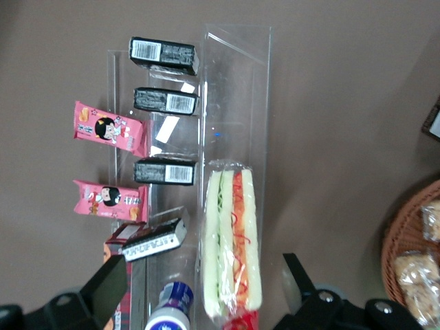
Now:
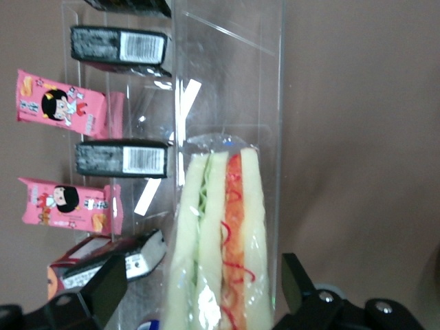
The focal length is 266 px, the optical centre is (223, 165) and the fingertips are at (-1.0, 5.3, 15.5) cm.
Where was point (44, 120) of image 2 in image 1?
[96, 139]
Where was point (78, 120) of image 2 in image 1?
[121, 140]
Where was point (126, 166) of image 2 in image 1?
[167, 177]
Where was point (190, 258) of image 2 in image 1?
[215, 232]
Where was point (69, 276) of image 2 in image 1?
[126, 247]
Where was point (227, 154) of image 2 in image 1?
[233, 172]
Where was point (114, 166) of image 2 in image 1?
[159, 177]
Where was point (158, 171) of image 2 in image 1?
[188, 181]
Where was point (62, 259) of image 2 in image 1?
[111, 239]
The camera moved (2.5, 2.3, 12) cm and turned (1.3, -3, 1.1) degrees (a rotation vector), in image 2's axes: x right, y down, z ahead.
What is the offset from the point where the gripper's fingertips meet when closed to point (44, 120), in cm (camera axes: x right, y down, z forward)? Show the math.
Match in image 1: (96, 139)
Lens distortion: small
With the camera's turn undone = (96, 139) rotated by (-1.3, 3, -1.1) degrees = (113, 148)
Parallax in x = 113 - 44 = 69 px
Pixels from centre = 113 - 223 = -110 px
Depth = (focal length * move right - pixels from centre * move ahead) / parallax = (266 * 2.5 - (-110) * 12) / 69 = (665 - (-1320)) / 69 = 1985 / 69 = 28.8 cm
Right of the camera: about -19.6 cm
Down from the camera: about -4.9 cm
From the fingertips = (right, down, depth) - fingertips = (-19.6, -4.9, 28.8) - (-1.0, 5.3, 15.5) = (-18.6, -10.2, 13.3) cm
Would closing now pinch that exact spot? no
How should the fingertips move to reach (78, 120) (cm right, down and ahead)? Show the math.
Match in image 1: (121, 140)
Lens distortion: small
With the camera's turn undone = (121, 140) rotated by (-1.3, 3, -1.1) degrees = (136, 148)
Parallax in x = 136 - 78 = 58 px
Pixels from centre = 136 - 223 = -87 px
Depth = (focal length * move right - pixels from centre * move ahead) / parallax = (266 * 2.5 - (-87) * 12) / 58 = (665 - (-1044)) / 58 = 1709 / 58 = 29.5 cm
Right of the camera = (x - centre x) * depth / focal length = (78 - 223) * 29.5 / 266 = -16.1 cm
Down from the camera = (y - centre y) * depth / focal length = (120 - 165) * 29.5 / 266 = -5.0 cm
From the fingertips = (right, down, depth) - fingertips = (-16.1, -5.0, 29.5) - (-1.0, 5.3, 15.5) = (-15.1, -10.3, 14.0) cm
Would closing now pinch that exact spot? no
